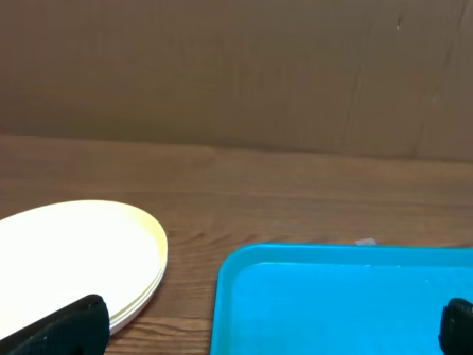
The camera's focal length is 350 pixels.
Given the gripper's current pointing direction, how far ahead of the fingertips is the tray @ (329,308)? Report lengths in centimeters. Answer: 16.4 cm.
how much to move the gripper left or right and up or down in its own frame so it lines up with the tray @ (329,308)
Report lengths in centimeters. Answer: Right: 4.9 cm, down: 16.2 cm.
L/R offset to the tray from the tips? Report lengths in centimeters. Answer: Right: 4.9 cm.
